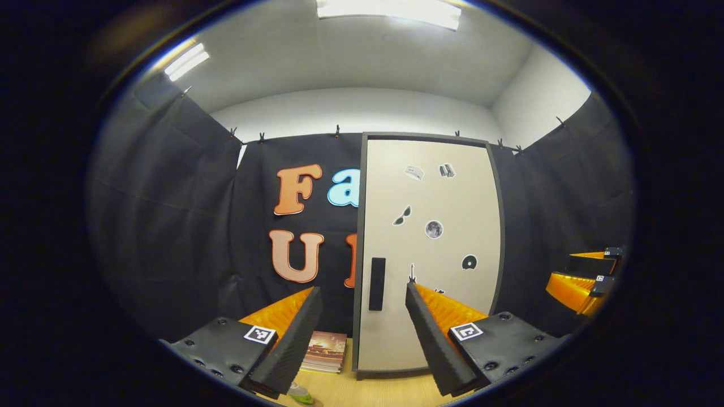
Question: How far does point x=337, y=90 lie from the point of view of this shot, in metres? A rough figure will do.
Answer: 1.65 m.

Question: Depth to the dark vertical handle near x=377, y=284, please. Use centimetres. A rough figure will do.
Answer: Roughly 35 cm.

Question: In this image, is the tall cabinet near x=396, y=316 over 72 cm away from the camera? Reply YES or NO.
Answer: NO

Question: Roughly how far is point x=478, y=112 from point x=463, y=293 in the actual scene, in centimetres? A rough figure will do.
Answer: roughly 222 cm

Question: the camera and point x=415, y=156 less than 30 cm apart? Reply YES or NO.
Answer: NO

